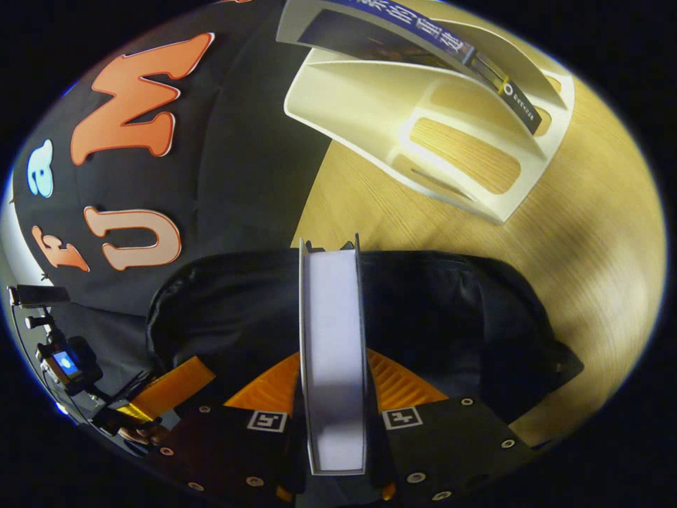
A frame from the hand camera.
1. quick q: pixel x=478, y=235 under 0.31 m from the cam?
Yes
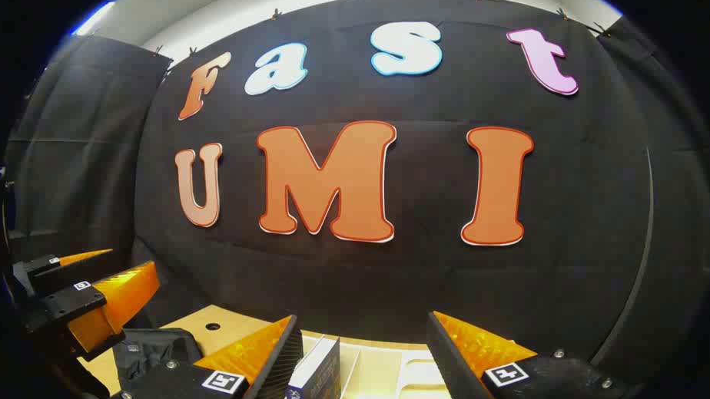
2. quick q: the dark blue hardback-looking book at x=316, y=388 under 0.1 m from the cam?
No
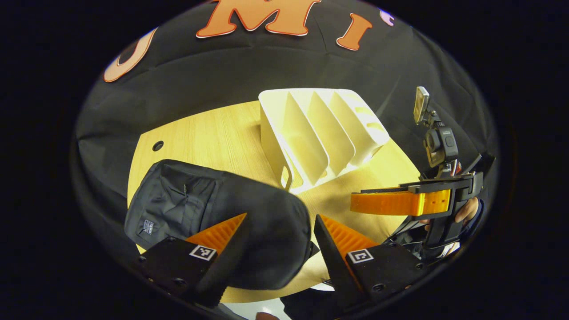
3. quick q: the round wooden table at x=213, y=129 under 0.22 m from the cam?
No
